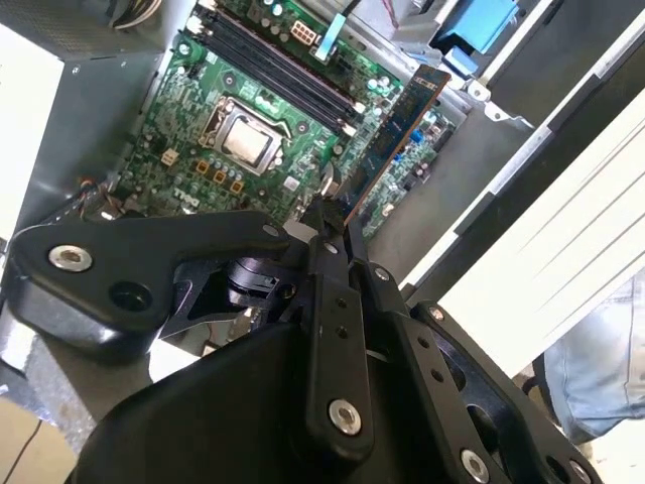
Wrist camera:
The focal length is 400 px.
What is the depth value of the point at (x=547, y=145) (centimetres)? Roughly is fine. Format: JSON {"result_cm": 22}
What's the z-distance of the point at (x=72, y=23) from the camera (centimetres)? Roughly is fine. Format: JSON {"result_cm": 27}
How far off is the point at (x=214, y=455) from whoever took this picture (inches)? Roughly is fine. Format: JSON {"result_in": 2}
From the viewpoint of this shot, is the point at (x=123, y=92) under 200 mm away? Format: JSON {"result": false}
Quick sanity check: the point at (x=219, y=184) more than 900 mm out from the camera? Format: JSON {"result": false}
